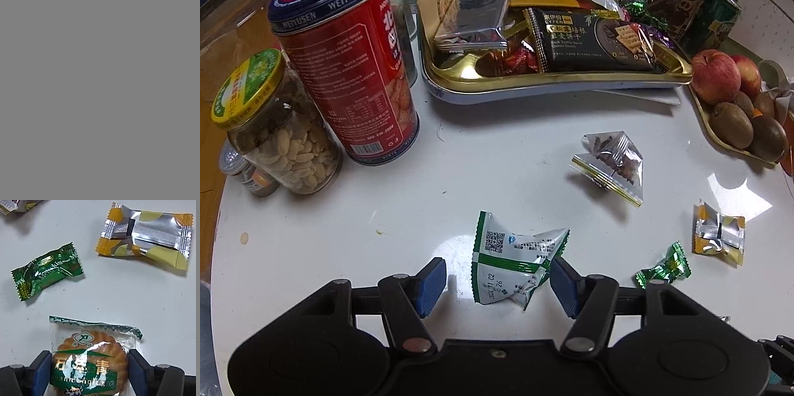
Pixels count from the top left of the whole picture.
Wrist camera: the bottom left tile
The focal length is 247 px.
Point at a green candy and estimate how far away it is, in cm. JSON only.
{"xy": [48, 271], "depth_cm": 19.6}
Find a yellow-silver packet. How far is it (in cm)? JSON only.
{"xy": [147, 235], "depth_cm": 19.1}
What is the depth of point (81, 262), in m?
0.212
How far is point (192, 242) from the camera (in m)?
0.199
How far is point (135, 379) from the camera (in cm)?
11.4
